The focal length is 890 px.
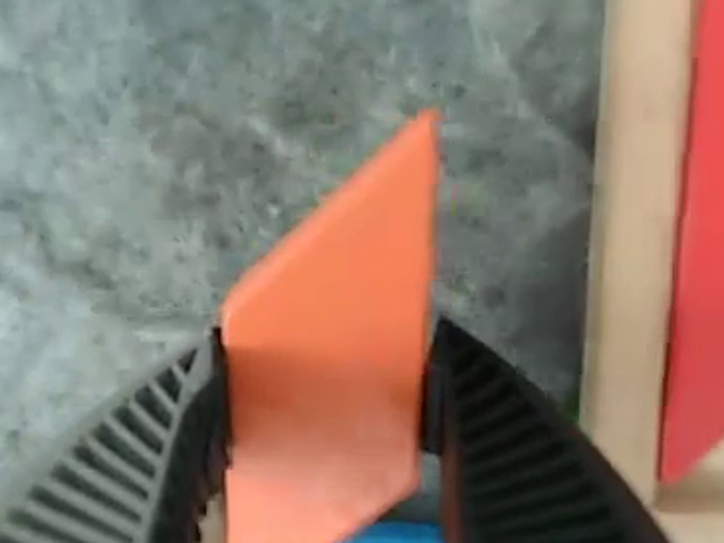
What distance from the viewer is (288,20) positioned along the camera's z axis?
13.7cm

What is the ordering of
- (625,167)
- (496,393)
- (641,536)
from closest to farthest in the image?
1. (641,536)
2. (496,393)
3. (625,167)

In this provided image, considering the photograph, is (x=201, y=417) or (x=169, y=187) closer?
(x=201, y=417)

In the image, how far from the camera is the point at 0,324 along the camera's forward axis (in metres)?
0.150

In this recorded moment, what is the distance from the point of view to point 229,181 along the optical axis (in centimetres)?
14.3

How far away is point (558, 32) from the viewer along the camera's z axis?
0.450 ft

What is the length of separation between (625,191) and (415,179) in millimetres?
38

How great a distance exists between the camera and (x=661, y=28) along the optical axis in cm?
12.8

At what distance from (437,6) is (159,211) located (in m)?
0.055

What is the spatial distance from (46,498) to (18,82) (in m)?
0.075

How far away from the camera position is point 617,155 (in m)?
0.132

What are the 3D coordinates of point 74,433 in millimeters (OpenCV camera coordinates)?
(-33, 18, 101)

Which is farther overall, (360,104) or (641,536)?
(360,104)

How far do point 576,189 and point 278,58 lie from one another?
51 millimetres

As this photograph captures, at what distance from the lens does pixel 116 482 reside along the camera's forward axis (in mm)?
95

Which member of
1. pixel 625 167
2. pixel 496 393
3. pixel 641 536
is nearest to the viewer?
pixel 641 536

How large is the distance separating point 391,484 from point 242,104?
0.205 feet

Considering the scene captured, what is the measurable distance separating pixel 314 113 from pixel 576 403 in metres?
0.064

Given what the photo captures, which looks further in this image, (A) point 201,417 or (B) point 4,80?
(B) point 4,80

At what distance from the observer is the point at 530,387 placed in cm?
11.3

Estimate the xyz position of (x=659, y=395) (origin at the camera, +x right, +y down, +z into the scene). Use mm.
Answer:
(45, 19, 138)

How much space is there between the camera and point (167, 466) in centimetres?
9.7

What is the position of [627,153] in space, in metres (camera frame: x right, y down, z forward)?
(0.039, -0.017, 0.132)
